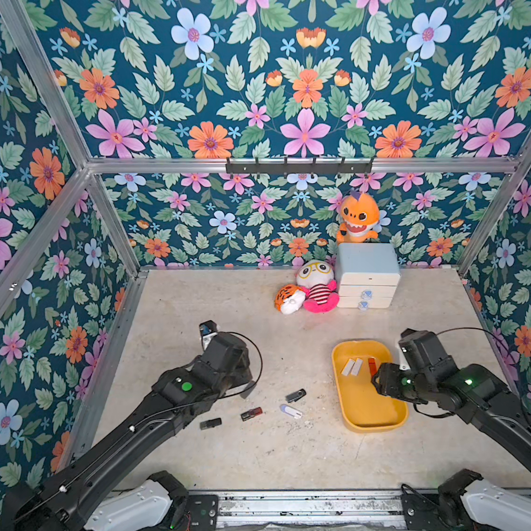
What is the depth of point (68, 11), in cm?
70.5
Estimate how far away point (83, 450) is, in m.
0.862
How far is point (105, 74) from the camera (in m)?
0.795
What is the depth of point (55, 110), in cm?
82.4
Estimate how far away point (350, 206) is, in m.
0.988
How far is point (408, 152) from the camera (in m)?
0.941
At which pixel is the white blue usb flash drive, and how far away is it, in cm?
(288, 410), 89.7 cm
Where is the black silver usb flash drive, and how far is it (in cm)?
(296, 395), 92.3 cm
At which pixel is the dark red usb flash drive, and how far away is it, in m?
(250, 414), 0.891 m
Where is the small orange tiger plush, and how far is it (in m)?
(288, 298), 1.063 m
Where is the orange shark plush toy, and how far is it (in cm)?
(359, 216), 98.3 cm
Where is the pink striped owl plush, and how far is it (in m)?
(315, 278), 1.105 m
